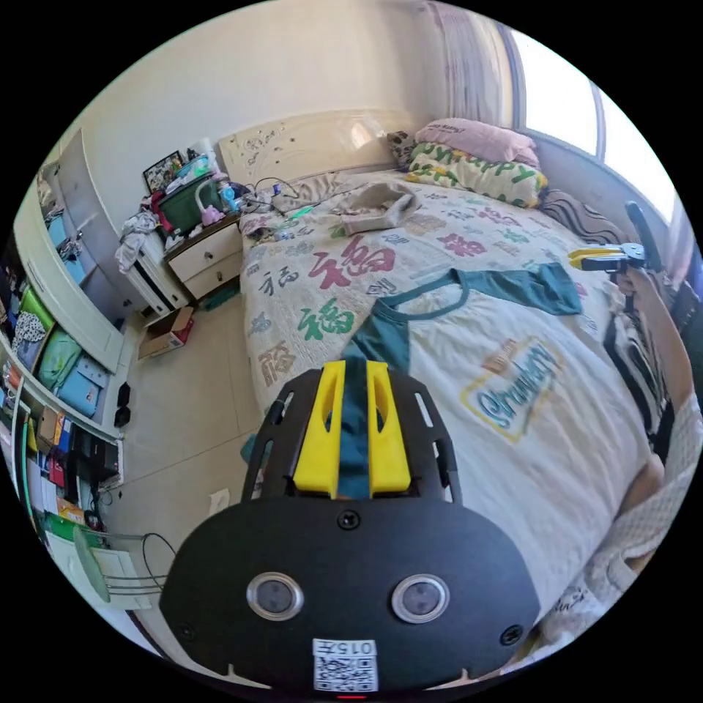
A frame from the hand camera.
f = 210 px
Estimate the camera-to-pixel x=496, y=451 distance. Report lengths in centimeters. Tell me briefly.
That's 23.3 centimetres.

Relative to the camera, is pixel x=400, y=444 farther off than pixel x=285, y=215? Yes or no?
No

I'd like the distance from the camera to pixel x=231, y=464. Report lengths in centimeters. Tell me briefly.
The camera is 74.3 centimetres from pixel x=231, y=464.

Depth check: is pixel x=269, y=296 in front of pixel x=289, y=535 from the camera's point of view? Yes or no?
No

